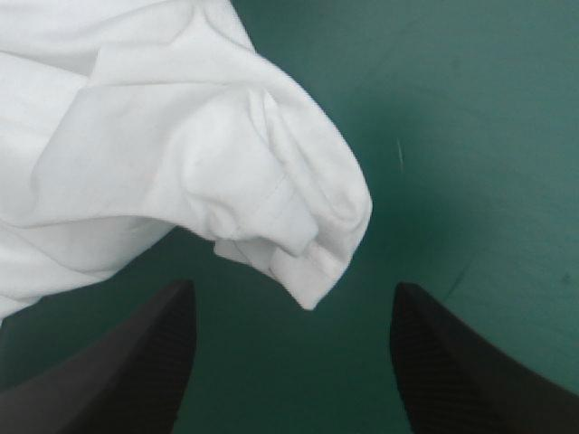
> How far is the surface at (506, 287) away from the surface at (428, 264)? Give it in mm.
Estimated: 29 millimetres.
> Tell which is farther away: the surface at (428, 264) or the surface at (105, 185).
the surface at (428, 264)
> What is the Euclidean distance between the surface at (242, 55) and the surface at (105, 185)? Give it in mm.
64 millimetres or so.
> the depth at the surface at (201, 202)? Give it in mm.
Somewhere near 134 millimetres.
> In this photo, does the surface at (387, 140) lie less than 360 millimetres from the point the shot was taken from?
Yes.
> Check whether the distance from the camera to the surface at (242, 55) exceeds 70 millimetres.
Yes.
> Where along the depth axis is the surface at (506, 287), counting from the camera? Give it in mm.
Depth: 172 millimetres.
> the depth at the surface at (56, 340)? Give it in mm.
It's 212 millimetres away.
